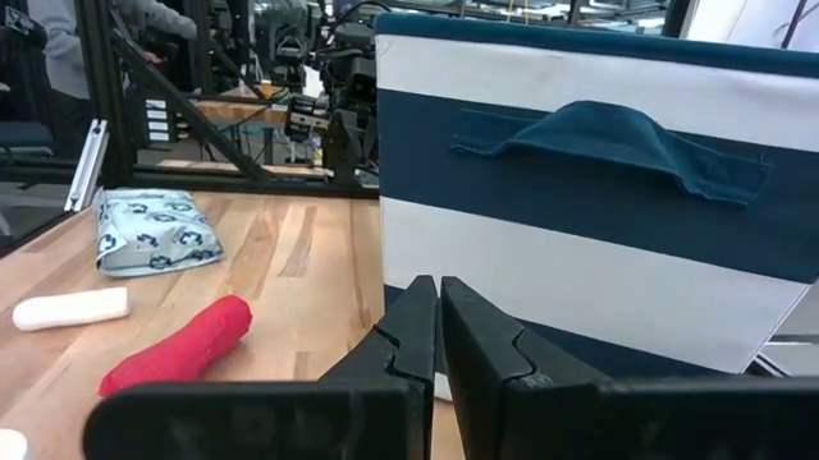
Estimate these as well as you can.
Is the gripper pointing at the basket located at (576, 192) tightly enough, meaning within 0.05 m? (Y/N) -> N
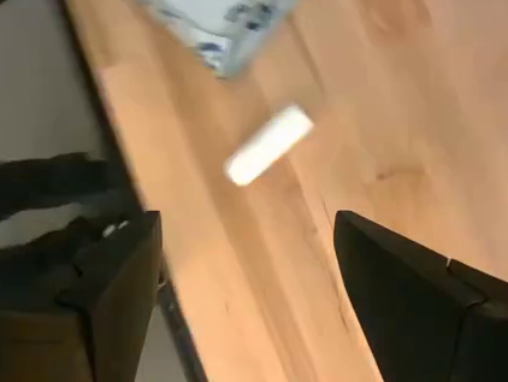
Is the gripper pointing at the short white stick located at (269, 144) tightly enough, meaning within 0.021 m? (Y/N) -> N
